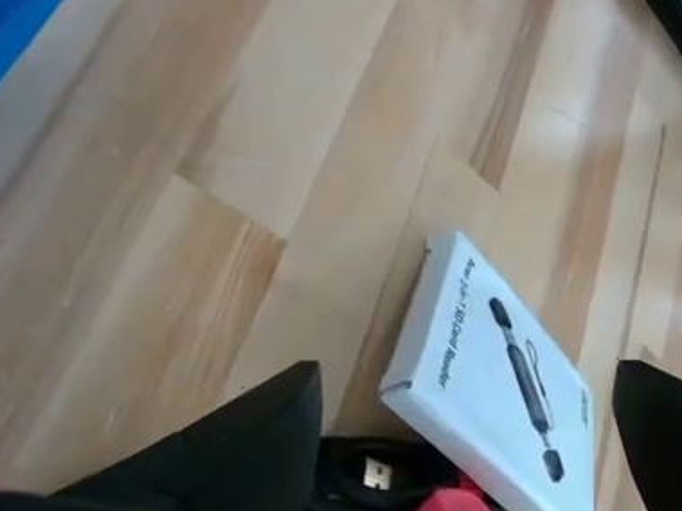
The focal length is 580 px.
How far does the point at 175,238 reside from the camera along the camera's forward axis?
18.8cm

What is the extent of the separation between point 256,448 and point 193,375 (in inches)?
4.58

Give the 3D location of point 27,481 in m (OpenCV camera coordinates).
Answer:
(-0.080, 0.059, 0.159)

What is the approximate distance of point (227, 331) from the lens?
0.634 ft

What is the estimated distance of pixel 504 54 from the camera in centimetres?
29.1

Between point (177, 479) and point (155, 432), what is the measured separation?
0.398ft

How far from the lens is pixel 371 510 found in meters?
0.18

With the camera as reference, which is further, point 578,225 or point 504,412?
point 578,225

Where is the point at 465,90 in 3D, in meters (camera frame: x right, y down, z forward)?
(0.058, -0.077, 0.271)

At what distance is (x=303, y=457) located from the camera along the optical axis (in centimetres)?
9.3

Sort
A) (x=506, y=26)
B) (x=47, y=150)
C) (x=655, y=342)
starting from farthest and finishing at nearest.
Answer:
(x=655, y=342)
(x=506, y=26)
(x=47, y=150)

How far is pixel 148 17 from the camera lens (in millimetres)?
193

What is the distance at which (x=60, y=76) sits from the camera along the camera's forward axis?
177mm

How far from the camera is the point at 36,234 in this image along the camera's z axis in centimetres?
16.8

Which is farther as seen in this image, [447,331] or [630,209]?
[630,209]

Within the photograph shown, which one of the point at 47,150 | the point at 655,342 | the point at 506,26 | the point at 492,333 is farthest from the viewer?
the point at 655,342

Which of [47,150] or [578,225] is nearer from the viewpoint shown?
[47,150]

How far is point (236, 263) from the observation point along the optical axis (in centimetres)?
19.8

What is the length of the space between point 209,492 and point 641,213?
0.36 meters

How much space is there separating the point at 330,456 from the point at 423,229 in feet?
0.34

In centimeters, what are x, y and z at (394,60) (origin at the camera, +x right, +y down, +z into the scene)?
(2.3, -8.2, 24.9)

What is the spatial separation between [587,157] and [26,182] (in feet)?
0.91

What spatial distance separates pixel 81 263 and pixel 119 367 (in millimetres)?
31
